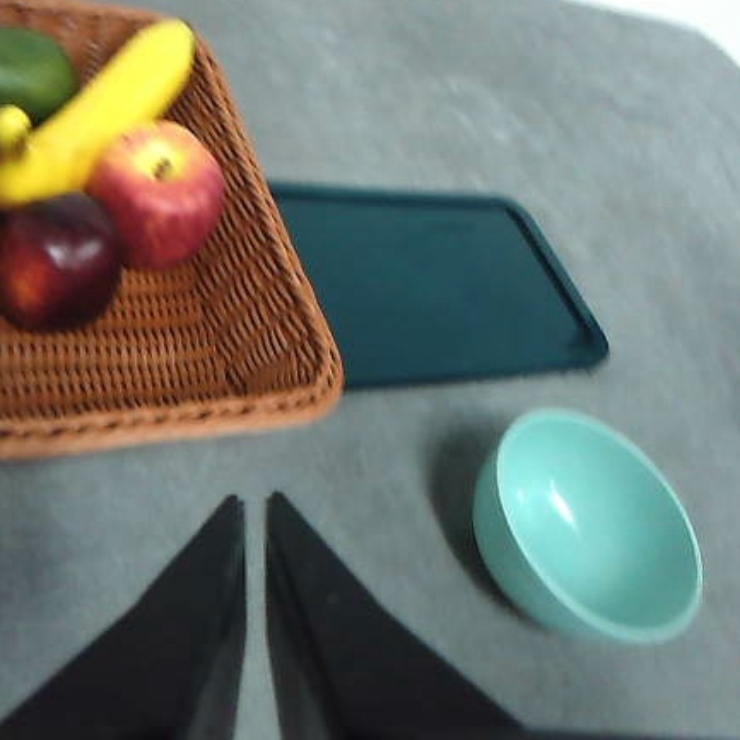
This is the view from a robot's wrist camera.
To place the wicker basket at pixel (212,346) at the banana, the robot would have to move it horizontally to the left in the image.
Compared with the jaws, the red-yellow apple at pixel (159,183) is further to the left in the image.
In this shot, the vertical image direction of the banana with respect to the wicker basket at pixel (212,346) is up.
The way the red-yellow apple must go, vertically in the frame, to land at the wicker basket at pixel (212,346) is down.
